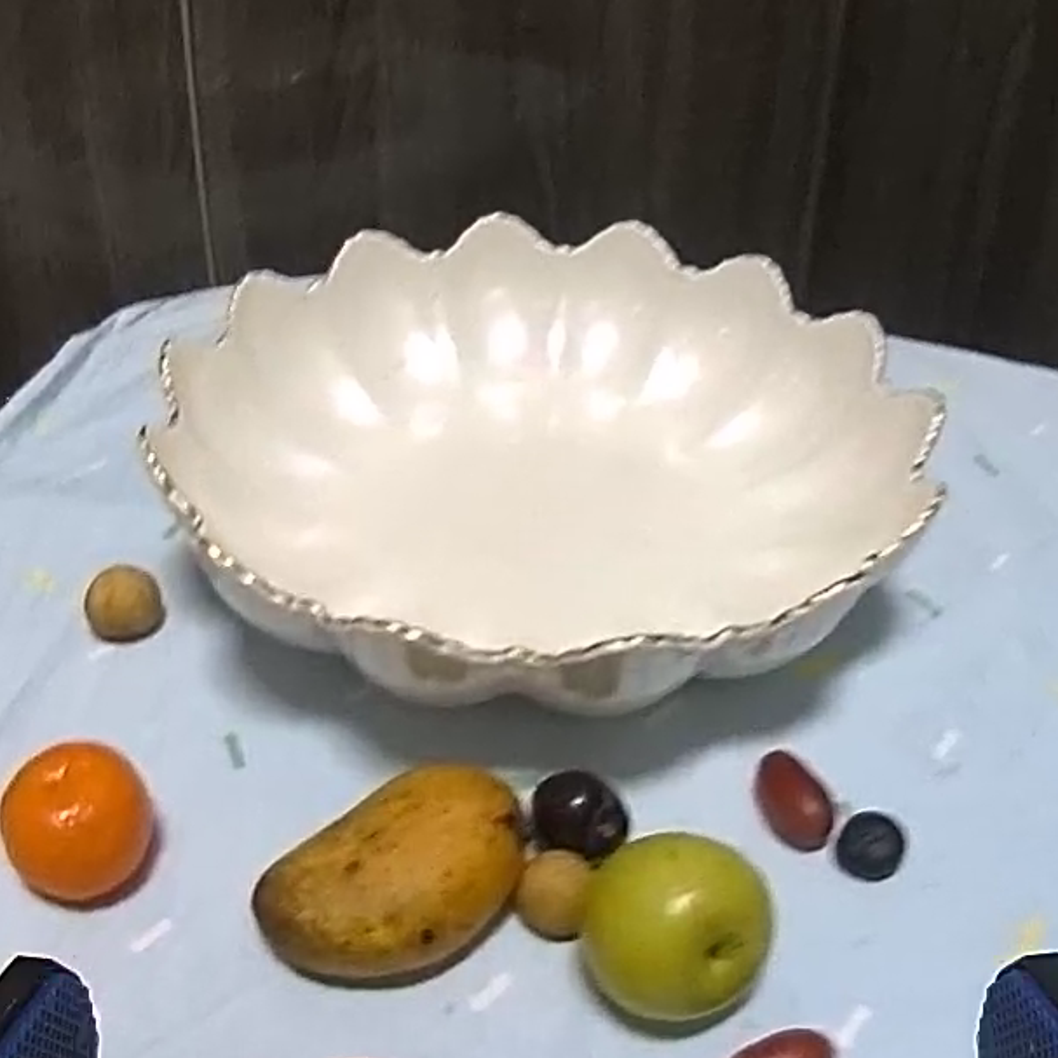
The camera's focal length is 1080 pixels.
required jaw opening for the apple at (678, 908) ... 4.5 centimeters
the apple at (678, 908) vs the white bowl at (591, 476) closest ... the apple
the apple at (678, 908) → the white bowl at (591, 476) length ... 22.9 centimeters
